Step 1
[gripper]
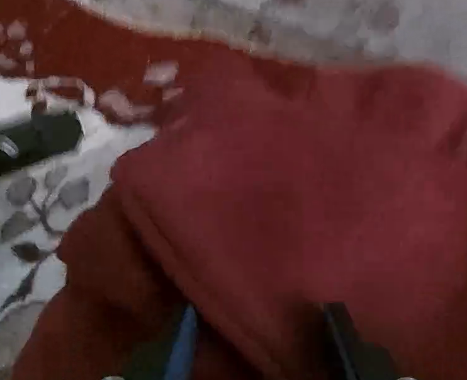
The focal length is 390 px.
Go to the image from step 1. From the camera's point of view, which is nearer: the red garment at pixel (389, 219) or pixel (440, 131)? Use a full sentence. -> Of pixel (440, 131) and the red garment at pixel (389, 219), the one nearer the lens is the red garment at pixel (389, 219).
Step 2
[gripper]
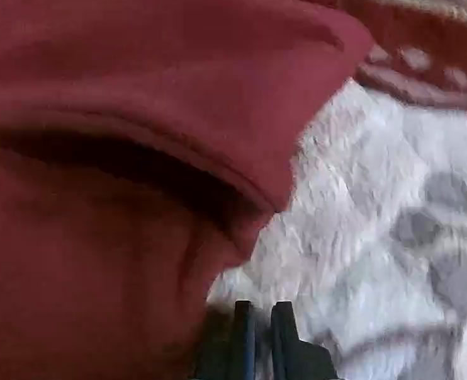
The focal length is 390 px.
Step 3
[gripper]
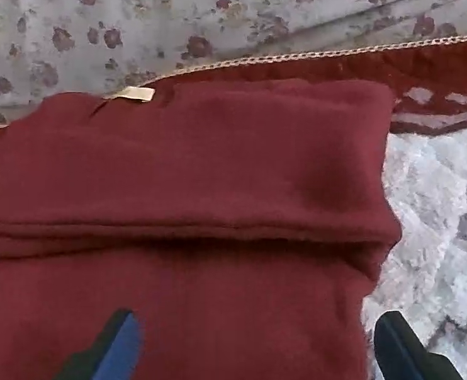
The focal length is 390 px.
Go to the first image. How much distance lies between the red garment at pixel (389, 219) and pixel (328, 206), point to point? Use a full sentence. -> distance from the red garment at pixel (389, 219) to pixel (328, 206) is roughly 1.0 inches
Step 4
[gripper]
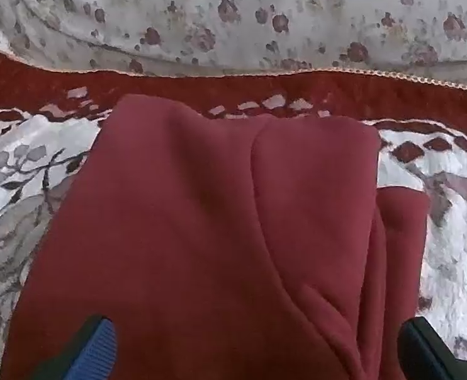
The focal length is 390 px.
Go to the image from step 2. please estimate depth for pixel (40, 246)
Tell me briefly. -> The distance between the lens and pixel (40, 246) is 5.2 inches.
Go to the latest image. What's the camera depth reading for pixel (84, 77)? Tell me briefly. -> From the lens, pixel (84, 77) is about 20.4 inches away.
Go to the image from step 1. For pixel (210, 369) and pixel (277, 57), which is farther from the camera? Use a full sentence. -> Of pixel (210, 369) and pixel (277, 57), the more remote from the camera is pixel (277, 57).
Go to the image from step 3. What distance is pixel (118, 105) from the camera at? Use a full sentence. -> Seen from the camera, pixel (118, 105) lies at a depth of 13.3 inches.
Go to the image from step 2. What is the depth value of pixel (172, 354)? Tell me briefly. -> Measured from the camera, pixel (172, 354) is 4.3 inches away.
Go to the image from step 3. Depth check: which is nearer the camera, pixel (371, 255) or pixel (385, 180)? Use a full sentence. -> Between pixel (371, 255) and pixel (385, 180), the one closer to the camera is pixel (371, 255).
